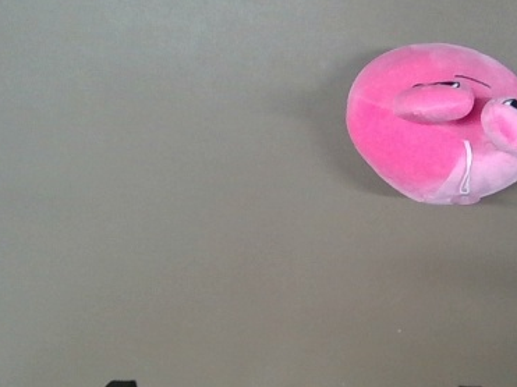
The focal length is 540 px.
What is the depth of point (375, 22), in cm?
57.1
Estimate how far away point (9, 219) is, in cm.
67.3
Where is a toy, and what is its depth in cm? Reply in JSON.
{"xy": [443, 120], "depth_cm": 41.8}
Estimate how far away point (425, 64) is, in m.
0.479
